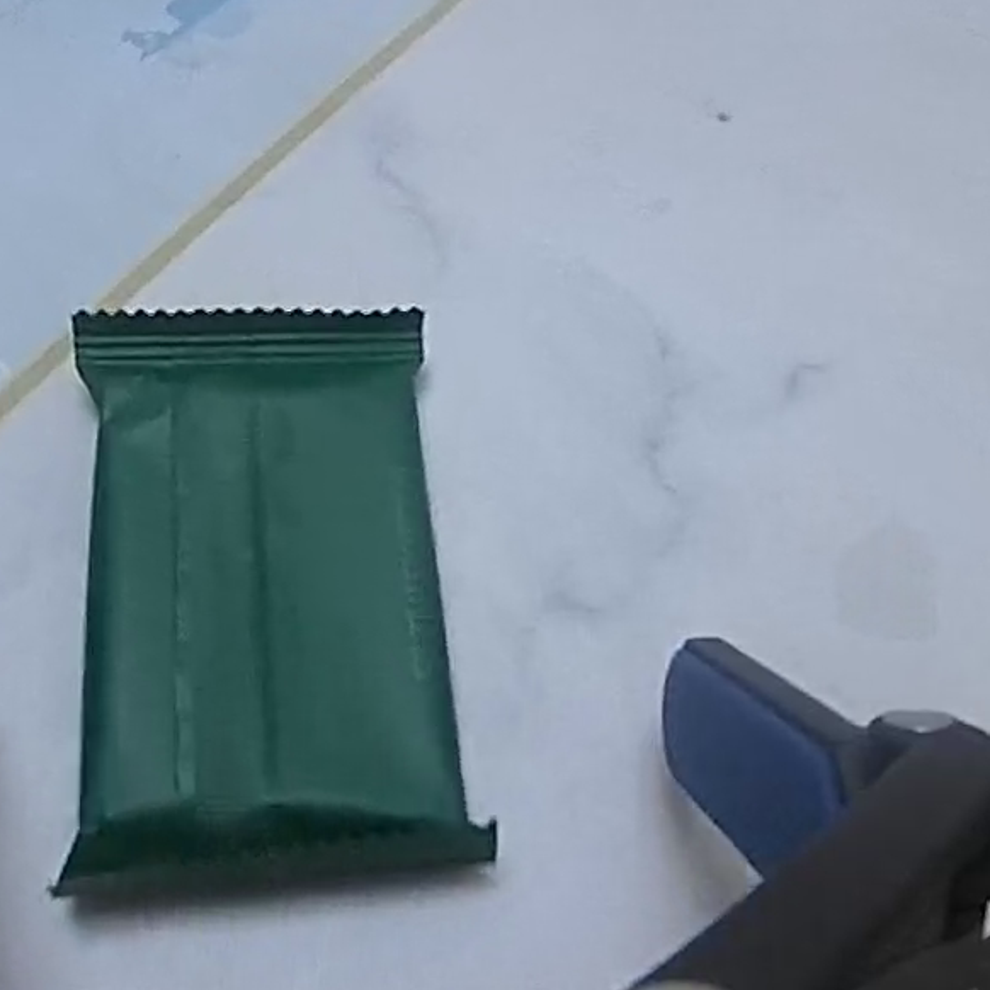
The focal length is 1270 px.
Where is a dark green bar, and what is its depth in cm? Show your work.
Location: (267, 677)
Endpoints: (87, 604), (439, 595)
Size in the image = √((439 − 87)² + (604 − 595)²) = 352 px
True size ≈ 4.6 cm
Depth = focal length × true size / size in the image = 1270 × 4.6 / 352 = 16.6 cm
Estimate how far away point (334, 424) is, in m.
0.181
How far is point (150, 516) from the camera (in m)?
0.171
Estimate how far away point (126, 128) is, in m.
0.235
